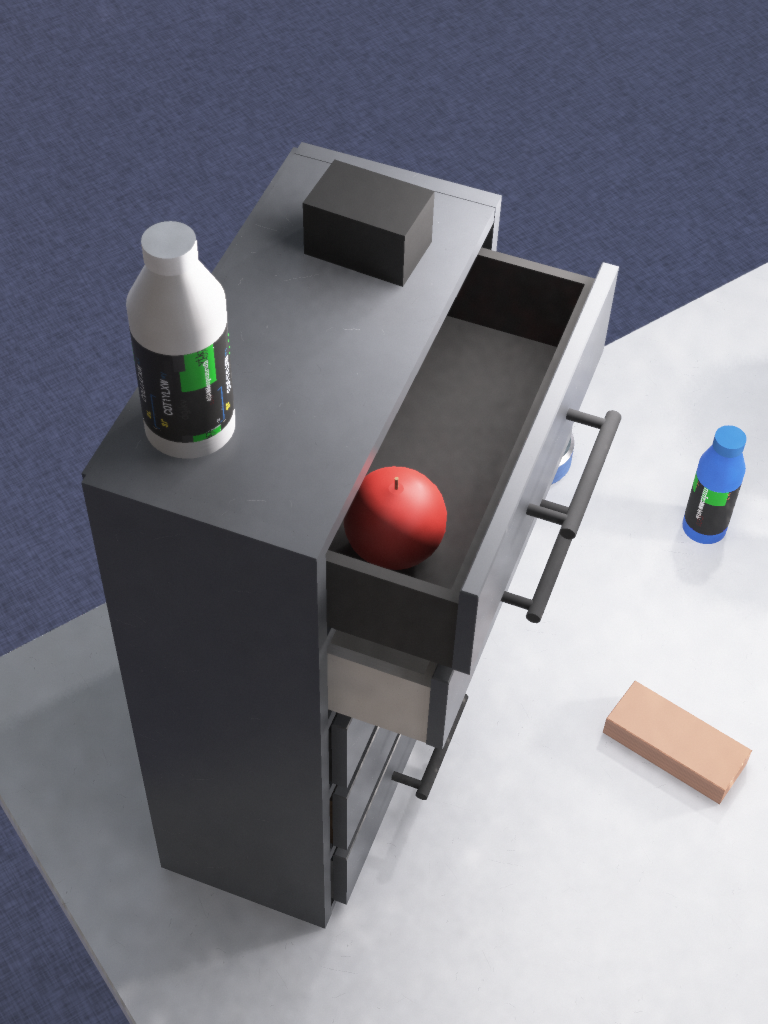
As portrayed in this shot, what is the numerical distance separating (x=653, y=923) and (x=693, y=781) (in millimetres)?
139

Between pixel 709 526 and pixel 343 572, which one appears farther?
pixel 709 526

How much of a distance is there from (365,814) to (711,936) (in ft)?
1.048

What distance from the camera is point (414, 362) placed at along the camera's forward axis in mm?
1034

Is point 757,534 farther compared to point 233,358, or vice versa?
point 757,534

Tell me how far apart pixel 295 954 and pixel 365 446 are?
1.798ft

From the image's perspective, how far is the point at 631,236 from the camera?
3.215 meters

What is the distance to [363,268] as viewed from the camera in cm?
107.9

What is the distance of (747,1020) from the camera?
131.6 cm

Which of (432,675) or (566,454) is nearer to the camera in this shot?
(432,675)

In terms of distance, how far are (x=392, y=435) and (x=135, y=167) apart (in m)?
2.343

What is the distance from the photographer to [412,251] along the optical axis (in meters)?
1.068

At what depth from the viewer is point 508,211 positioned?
3254 millimetres

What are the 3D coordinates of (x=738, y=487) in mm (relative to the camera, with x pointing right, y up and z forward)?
(346, 24, 1556)

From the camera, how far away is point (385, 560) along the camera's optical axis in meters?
1.025

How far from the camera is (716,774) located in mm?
1425

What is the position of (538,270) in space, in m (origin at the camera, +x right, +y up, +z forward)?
(0.110, 0.172, 1.134)
